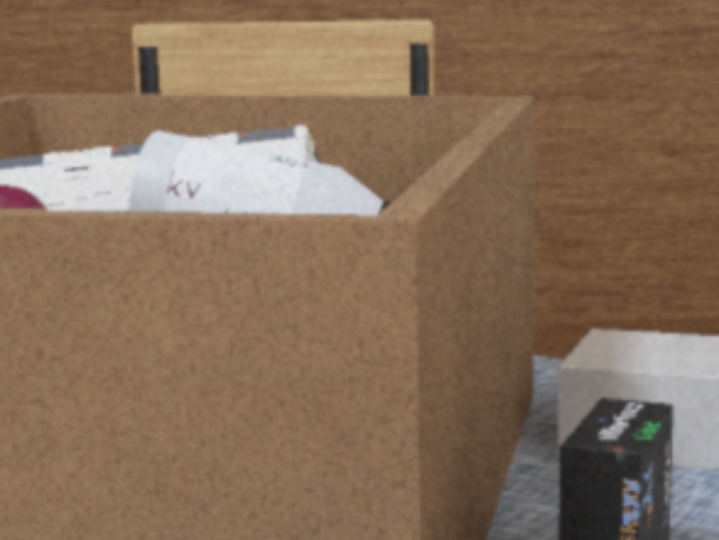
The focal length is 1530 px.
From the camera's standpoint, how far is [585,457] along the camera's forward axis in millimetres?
545

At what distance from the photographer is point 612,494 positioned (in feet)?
1.785

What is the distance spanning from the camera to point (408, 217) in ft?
1.525

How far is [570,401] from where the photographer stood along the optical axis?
0.756 m

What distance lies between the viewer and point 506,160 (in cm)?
70.3

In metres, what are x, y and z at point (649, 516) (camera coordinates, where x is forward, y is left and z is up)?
(0.561, -0.108, -0.092)

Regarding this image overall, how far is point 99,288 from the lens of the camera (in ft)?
1.572

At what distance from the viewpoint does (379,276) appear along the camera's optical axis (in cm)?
46.0

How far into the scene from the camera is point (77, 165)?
0.709 meters

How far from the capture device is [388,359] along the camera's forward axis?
465mm
